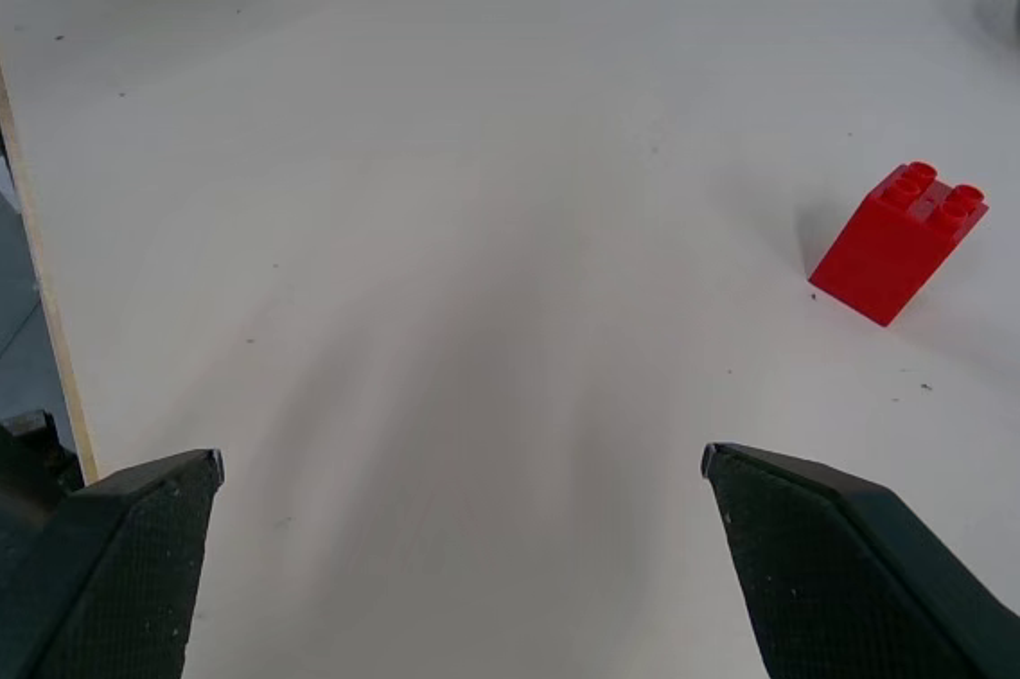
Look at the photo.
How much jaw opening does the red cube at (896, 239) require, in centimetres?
That'd be about 3 cm.
